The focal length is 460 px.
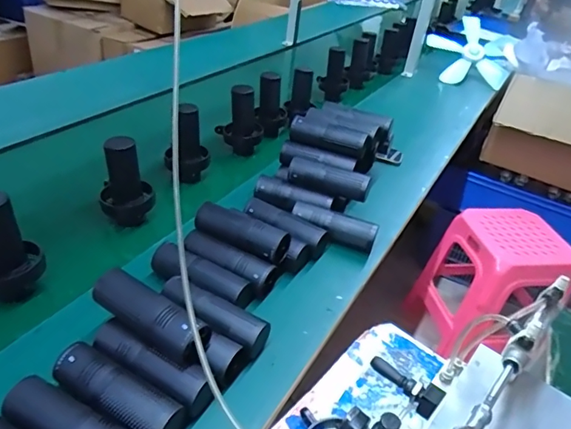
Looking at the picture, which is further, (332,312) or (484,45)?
(484,45)

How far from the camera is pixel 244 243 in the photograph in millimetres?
766

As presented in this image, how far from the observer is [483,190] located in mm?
1826

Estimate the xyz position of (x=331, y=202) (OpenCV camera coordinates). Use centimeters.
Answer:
(9.2, -2.5, 93.0)

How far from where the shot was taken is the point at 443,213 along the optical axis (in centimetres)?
192.7

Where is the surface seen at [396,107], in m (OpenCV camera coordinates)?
(0.397, -0.383, 1.667)

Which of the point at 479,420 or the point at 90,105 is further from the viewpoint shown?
the point at 90,105

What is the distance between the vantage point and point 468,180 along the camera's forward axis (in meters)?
1.838

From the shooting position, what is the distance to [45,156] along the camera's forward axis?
114.7 centimetres

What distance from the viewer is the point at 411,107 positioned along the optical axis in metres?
1.686

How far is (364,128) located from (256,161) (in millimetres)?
343

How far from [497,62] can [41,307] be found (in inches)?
75.62

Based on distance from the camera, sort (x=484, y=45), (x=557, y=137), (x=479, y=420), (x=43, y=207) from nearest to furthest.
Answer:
1. (x=479, y=420)
2. (x=43, y=207)
3. (x=557, y=137)
4. (x=484, y=45)

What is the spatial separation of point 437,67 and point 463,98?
263mm

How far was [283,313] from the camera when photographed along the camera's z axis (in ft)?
2.408

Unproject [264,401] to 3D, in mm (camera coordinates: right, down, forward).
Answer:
(-27, 244, 603)

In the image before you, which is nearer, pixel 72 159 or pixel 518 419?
pixel 518 419

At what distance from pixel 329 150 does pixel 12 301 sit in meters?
0.650

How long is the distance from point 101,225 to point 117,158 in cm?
14.4

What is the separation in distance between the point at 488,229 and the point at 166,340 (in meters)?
1.230

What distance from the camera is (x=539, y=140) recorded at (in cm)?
164.8

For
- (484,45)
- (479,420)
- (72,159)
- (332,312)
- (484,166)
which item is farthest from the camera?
(484,45)

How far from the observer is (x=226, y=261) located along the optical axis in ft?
2.426
